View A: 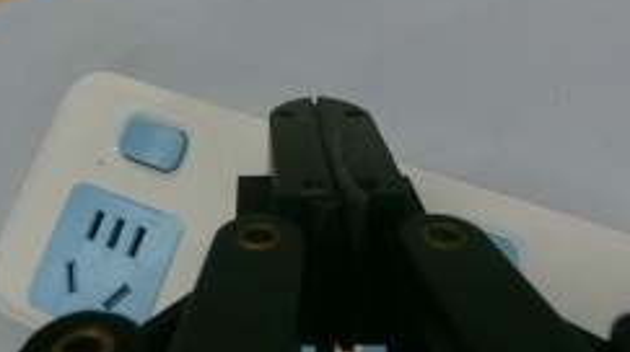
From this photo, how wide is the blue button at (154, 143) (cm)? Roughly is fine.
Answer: 1
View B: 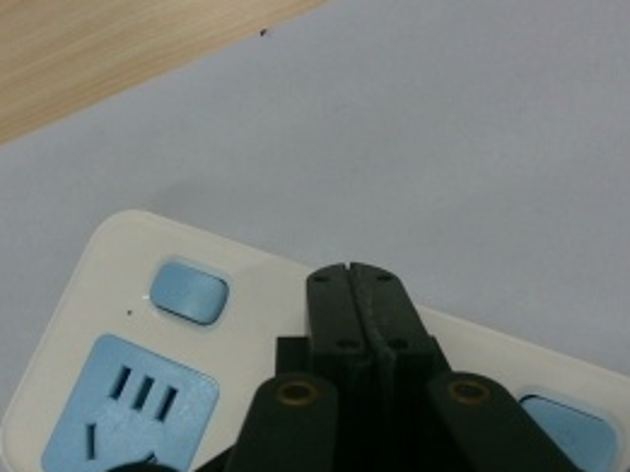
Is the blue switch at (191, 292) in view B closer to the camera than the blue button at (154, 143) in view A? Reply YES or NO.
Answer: YES
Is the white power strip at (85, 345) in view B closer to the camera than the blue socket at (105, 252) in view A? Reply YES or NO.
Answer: YES
